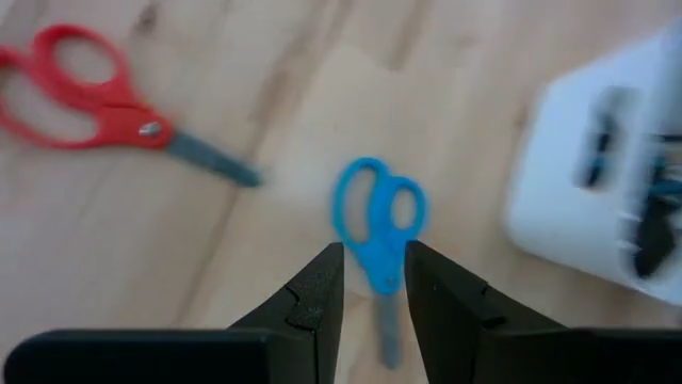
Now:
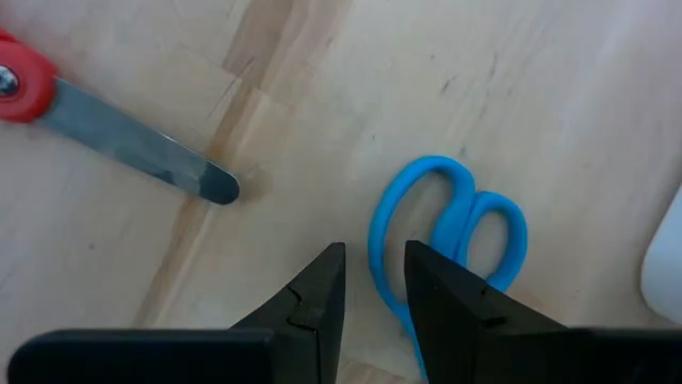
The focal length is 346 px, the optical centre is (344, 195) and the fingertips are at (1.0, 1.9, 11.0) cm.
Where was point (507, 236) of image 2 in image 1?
[415, 203]
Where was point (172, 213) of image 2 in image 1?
[223, 194]
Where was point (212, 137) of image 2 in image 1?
[245, 151]
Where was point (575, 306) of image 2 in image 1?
[470, 249]
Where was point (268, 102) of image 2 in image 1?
[273, 132]
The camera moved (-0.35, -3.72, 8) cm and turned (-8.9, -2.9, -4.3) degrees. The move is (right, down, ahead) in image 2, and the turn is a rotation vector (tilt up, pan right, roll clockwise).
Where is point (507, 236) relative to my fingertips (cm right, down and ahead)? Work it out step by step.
Same point in image 1: (415, 203)
Lens distortion: small
Without the rotation = (415, 203) rotated by (8.9, 2.9, 4.3) degrees = (435, 155)
Disparity in y = 155 − 236 = -81 px
Pixels from centre = 155 − 195 = -40 px
Depth = (focal length × move down − pixels from centre × move ahead) ÷ disparity = (346 × (-3.72) − (-40) × 8) ÷ (-81) = (-1287.12 − (-320)) ÷ (-81) = -967.12 ÷ (-81) = 11.9 cm
Right of the camera = (x − centre x) × depth ÷ focal length = (507 − 344) × 11.9 ÷ 346 = 5.6 cm
Down from the camera = (y − centre y) × depth ÷ focal length = (236 − 195) × 11.9 ÷ 346 = 1.4 cm
Offset = (right, down, depth) − fingertips = (5.6, 1.4, 11.9) − (1.0, 1.9, 11.0) = (4.6, -0.5, 0.9) cm
If I closed now, would that point be between the fingertips? maybe
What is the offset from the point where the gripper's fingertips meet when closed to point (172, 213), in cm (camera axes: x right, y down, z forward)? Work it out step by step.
Same point in image 1: (223, 194)
Lens distortion: small
Without the rotation = (223, 194) rotated by (8.9, 2.9, 4.3) degrees = (243, 132)
Disparity in y = 132 − 213 = -81 px
Pixels from centre = 132 − 195 = -63 px
Depth = (focal length × move down − pixels from centre × move ahead) ÷ disparity = (346 × (-3.72) − (-63) × 8) ÷ (-81) = (-1287.12 − (-504)) ÷ (-81) = -783.12 ÷ (-81) = 9.7 cm
Right of the camera = (x − centre x) × depth ÷ focal length = (172 − 344) × 9.7 ÷ 346 = -4.8 cm
Down from the camera = (y − centre y) × depth ÷ focal length = (213 − 195) × 9.7 ÷ 346 = 0.5 cm
Offset = (right, down, depth) − fingertips = (-4.8, 0.5, 9.7) − (1.0, 1.9, 11.0) = (-5.8, -1.4, -1.3) cm
If I closed now, would that point be between the fingertips? no
